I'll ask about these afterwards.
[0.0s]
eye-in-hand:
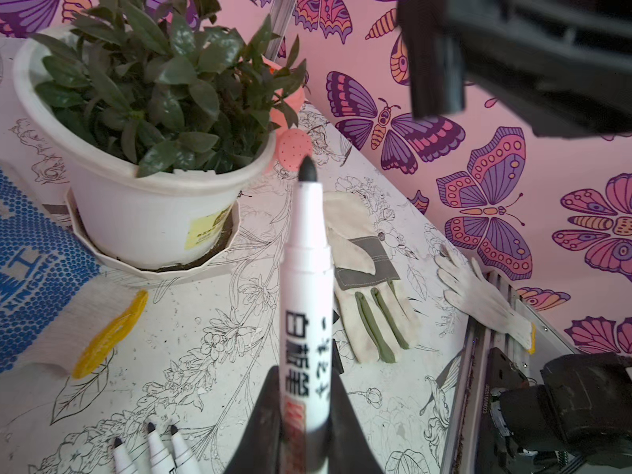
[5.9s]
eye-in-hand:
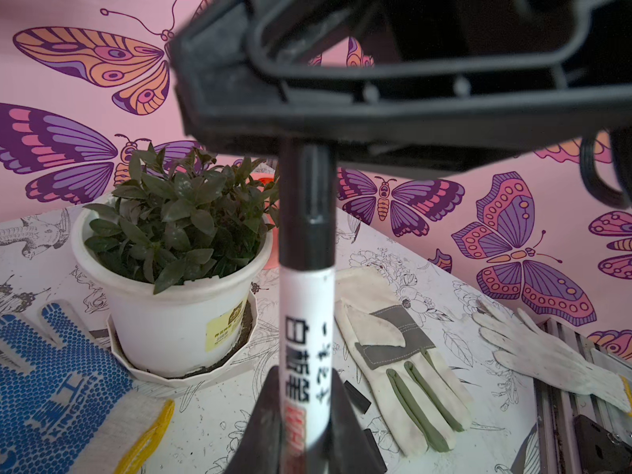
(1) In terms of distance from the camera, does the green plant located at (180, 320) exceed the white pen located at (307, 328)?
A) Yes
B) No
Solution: A
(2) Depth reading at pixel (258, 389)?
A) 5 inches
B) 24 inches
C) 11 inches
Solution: C
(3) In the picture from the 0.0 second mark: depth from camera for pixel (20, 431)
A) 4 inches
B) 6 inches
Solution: B
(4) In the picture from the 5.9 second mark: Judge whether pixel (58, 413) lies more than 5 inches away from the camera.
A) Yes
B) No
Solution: A
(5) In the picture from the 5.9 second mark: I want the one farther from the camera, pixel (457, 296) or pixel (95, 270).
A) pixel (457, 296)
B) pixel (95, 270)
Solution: A
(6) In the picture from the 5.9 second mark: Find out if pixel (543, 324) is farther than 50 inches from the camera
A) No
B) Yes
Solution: A
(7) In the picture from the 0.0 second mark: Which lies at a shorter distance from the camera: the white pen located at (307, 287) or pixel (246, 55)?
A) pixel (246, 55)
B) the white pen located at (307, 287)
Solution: B
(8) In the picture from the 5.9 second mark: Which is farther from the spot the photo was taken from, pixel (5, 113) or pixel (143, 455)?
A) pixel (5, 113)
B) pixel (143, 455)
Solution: A
